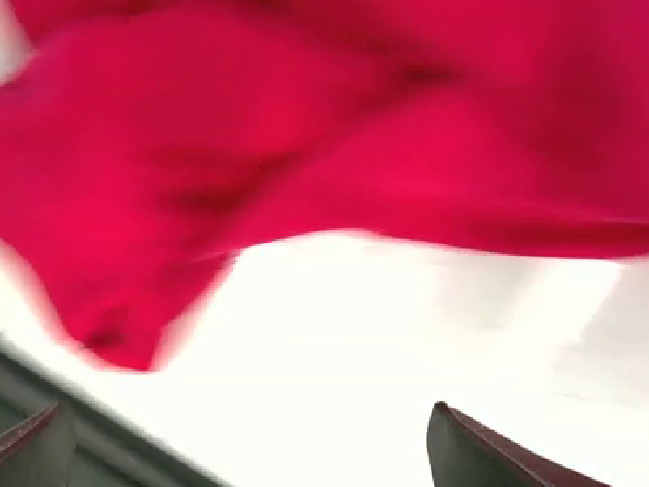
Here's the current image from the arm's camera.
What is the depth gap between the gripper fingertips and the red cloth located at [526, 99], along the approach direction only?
11.2 cm
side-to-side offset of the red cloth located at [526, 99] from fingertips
9.2 cm right
